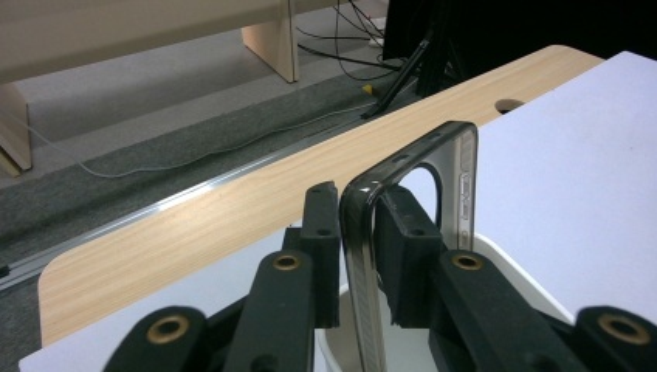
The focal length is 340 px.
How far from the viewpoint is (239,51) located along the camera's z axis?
6.634ft

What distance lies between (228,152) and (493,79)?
1.11 m

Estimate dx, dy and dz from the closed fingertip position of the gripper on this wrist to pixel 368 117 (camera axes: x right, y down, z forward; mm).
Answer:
(174, -327, 1435)

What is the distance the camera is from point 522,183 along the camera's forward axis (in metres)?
0.33

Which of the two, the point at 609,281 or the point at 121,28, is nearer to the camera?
the point at 609,281

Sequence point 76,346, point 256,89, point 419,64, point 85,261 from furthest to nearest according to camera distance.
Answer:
point 256,89 → point 419,64 → point 85,261 → point 76,346

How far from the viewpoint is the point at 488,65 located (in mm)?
1325

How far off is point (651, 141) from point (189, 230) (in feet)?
1.66

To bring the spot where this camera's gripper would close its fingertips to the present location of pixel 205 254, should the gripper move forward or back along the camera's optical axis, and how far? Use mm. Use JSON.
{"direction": "forward", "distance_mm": 186}

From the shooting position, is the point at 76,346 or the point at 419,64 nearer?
the point at 76,346

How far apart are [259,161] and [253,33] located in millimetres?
920

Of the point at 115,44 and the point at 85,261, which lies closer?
the point at 85,261

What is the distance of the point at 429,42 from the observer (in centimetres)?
141.9

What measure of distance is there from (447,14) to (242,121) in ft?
3.18

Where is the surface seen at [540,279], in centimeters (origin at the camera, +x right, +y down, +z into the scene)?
(16.4, 7.2, 25.8)

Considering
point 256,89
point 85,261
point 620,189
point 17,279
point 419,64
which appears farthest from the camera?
point 256,89

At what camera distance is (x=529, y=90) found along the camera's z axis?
489 mm

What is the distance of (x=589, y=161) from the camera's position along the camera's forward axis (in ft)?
1.16

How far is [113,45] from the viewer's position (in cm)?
124.5

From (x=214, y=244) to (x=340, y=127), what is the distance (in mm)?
1256

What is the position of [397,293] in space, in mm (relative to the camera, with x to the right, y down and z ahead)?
(16, 25, 79)

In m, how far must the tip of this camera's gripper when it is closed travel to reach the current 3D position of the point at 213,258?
0.22

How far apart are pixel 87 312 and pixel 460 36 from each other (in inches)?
59.51

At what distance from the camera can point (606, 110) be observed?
41.6cm

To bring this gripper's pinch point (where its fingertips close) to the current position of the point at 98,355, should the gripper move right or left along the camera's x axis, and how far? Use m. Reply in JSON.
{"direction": "left", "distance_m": 0.163}

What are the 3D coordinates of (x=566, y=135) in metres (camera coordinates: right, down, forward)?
(0.274, -0.059, 0.384)

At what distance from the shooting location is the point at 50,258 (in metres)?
1.05
